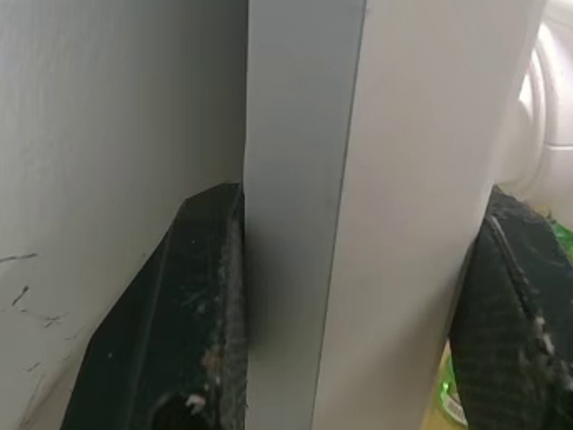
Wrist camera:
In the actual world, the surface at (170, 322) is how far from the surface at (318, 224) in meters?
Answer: 0.020 m
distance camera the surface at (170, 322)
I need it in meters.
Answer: 0.068 m
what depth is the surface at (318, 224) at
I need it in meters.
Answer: 0.076 m
